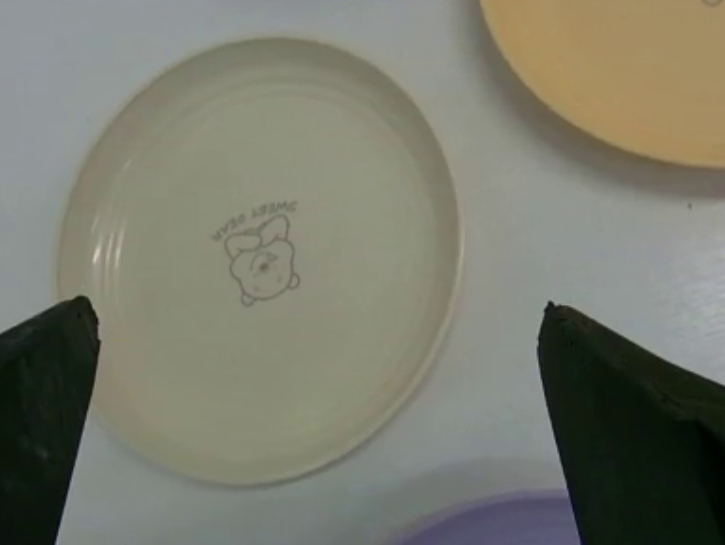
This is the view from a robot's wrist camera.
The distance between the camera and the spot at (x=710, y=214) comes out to 0.283 m.
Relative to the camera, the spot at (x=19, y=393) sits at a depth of 0.113 m.
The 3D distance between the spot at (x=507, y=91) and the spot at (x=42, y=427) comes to 0.250 m.
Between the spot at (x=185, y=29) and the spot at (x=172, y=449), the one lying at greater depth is the spot at (x=185, y=29).
